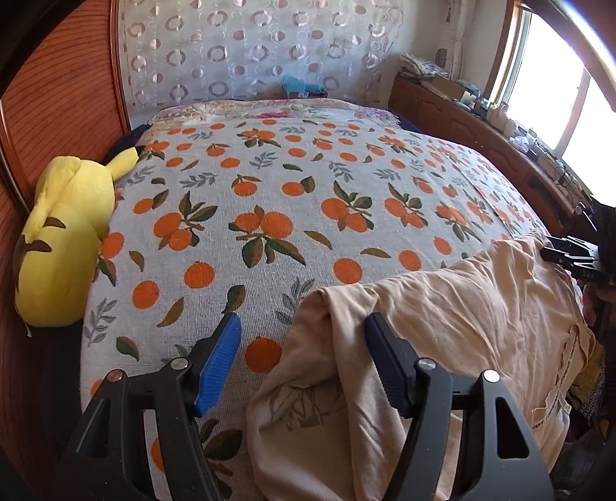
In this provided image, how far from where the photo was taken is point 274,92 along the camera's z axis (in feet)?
5.167

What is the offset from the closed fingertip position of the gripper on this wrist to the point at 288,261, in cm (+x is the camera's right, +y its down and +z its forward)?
(-0.9, -3.4, 2.9)

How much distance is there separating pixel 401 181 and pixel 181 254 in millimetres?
234

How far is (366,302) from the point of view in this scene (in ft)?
0.387

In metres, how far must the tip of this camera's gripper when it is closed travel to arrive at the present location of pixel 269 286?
0.032

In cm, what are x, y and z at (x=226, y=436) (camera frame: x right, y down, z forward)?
(-3.8, 8.9, 9.2)

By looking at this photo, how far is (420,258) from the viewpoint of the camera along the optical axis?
178 mm

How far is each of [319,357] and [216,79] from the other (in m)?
2.016

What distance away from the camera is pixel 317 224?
183 mm

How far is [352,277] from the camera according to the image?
15.8 centimetres

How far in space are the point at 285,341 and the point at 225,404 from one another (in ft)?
0.161

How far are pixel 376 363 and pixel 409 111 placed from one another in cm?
219.2

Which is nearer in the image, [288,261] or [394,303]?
[394,303]

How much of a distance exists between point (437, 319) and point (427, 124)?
196.7cm

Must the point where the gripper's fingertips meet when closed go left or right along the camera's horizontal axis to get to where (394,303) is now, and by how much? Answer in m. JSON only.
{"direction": "right", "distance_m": 0.051}

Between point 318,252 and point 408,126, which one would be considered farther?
point 408,126

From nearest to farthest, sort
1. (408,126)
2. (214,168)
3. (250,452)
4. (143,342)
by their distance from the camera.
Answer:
(250,452)
(143,342)
(214,168)
(408,126)

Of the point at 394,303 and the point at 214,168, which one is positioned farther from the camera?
the point at 214,168

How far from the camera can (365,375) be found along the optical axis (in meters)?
0.099

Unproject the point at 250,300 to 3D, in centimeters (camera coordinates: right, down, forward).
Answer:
(-3.1, 2.4, 14.0)

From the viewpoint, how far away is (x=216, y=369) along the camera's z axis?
81 millimetres

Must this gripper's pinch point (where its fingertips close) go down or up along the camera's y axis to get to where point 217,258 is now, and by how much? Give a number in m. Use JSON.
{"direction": "up", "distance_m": 0.036}

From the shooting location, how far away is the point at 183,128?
10.68 inches

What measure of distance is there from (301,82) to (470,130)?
4.314ft

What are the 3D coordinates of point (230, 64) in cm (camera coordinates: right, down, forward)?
(-54.6, -147.1, 128.9)

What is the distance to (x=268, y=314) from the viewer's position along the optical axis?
13.6 cm

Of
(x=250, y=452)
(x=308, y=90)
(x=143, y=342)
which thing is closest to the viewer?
(x=250, y=452)
